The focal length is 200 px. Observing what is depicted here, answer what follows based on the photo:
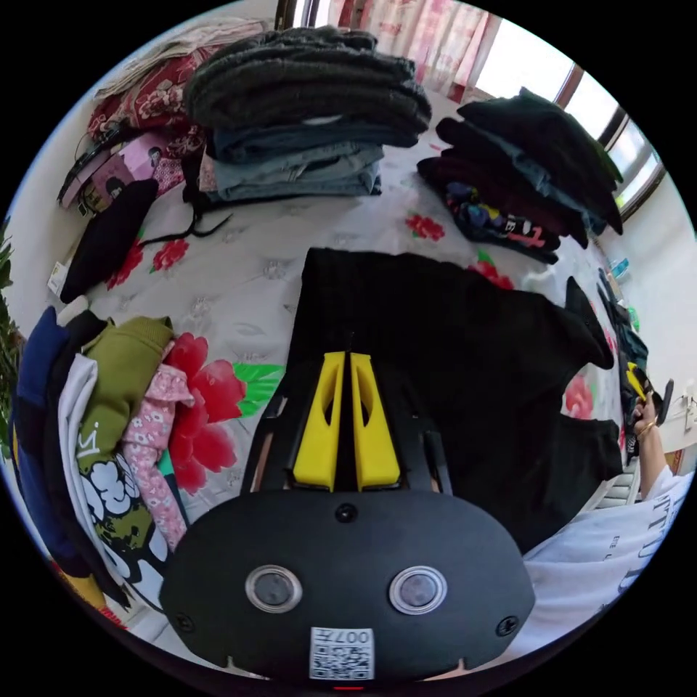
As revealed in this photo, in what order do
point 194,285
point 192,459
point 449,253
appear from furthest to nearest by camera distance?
point 449,253, point 194,285, point 192,459

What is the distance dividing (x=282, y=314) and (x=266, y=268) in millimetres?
98

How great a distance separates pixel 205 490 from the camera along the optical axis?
0.698 ft

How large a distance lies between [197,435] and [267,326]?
7.64 inches

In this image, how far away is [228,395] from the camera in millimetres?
255

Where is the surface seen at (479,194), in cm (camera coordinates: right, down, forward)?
(29.1, -36.4, 32.0)

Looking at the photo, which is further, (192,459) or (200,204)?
(200,204)

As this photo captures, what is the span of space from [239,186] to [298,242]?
19.6 cm

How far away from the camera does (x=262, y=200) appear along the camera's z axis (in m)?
0.367

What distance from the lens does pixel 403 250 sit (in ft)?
1.212

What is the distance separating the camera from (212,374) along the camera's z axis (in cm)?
25.9

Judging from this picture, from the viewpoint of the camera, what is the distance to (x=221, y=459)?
23.0 cm

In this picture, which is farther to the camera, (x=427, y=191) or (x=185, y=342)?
(x=427, y=191)

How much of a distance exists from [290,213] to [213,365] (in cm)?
33.7

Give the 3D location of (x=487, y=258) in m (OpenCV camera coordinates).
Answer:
(0.339, -0.241, 0.408)

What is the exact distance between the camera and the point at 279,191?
347mm

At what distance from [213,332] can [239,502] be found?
301 mm

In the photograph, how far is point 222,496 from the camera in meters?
0.215

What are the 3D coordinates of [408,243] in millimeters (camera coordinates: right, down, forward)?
(118, -230, 377)

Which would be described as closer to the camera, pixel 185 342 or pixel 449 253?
pixel 185 342

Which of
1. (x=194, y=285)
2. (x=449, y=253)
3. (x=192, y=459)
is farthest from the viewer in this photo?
(x=449, y=253)

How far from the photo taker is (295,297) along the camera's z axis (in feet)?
1.012

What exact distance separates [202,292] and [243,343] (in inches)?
5.36
